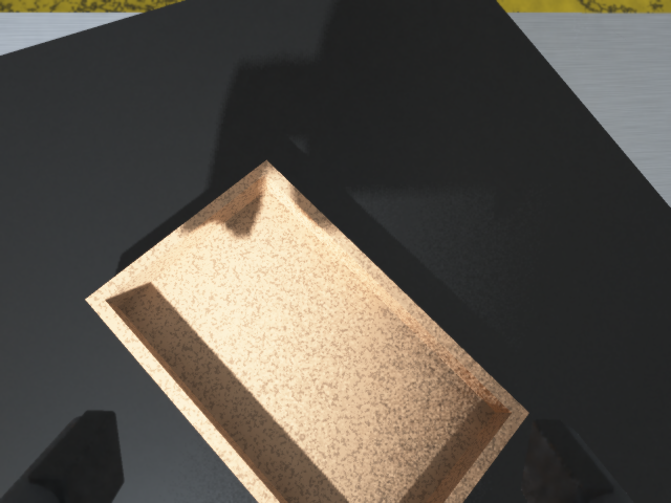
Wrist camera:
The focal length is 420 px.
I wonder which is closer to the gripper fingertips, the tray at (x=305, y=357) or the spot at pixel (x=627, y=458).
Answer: The tray at (x=305, y=357) is closer.
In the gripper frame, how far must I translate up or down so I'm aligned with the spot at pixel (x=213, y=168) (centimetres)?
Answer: Offset is 5.2 cm up.
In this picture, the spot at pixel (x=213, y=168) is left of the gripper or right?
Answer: Should be left.
